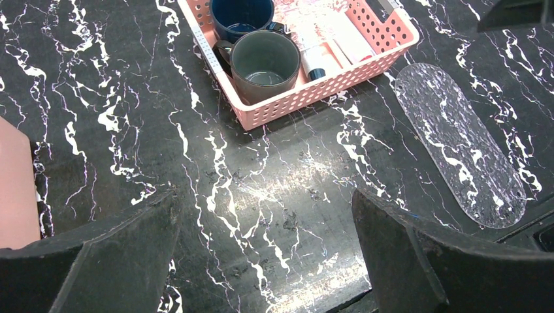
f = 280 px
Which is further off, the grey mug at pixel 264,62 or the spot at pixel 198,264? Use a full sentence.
Of the grey mug at pixel 264,62 and the spot at pixel 198,264, the camera is farther from the grey mug at pixel 264,62.
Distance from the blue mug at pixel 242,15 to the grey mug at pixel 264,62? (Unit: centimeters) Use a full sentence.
The vector from the grey mug at pixel 264,62 to the blue mug at pixel 242,15 has a length of 9.4 centimetres.
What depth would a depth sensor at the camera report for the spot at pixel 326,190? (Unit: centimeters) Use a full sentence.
The depth of the spot at pixel 326,190 is 40.5 centimetres.
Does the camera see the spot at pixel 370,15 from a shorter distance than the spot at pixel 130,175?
nope
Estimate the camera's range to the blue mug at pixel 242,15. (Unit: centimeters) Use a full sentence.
The distance between the lens and the blue mug at pixel 242,15 is 43.8 centimetres.
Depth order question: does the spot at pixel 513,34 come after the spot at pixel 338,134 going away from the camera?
yep
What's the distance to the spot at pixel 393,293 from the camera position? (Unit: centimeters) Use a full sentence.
From where the picture was taken, the spot at pixel 393,293 is about 10.0 centimetres away.
